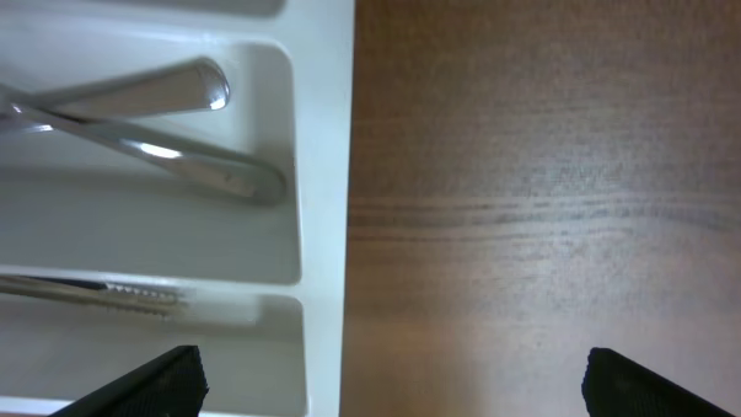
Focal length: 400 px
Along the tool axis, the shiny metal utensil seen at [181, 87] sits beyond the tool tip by 99 mm.
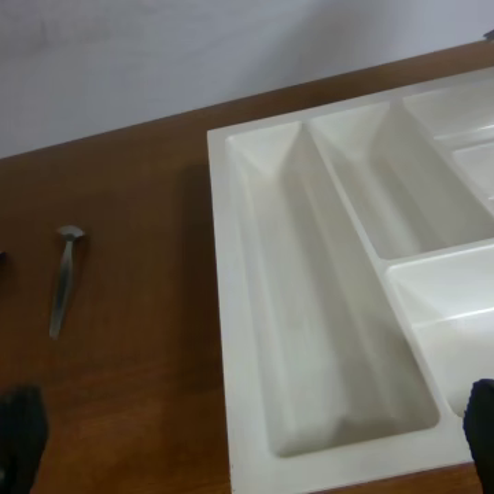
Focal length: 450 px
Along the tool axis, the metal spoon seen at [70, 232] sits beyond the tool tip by 317 mm.
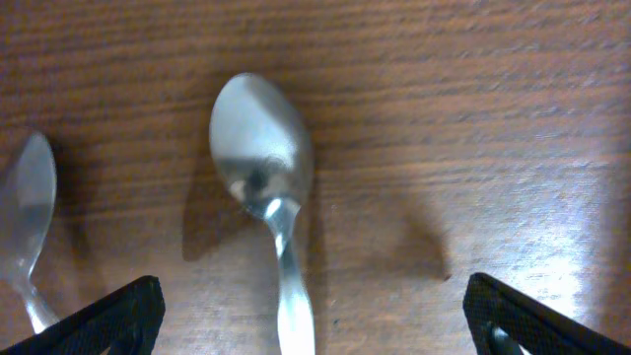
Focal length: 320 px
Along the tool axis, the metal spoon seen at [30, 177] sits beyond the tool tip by 19 mm.
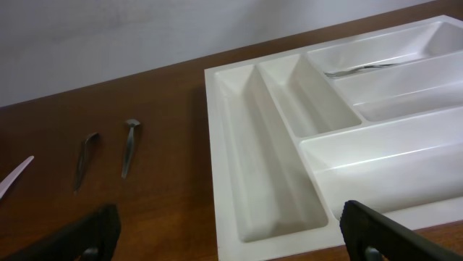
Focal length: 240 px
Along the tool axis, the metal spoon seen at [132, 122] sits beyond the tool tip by 317 mm.
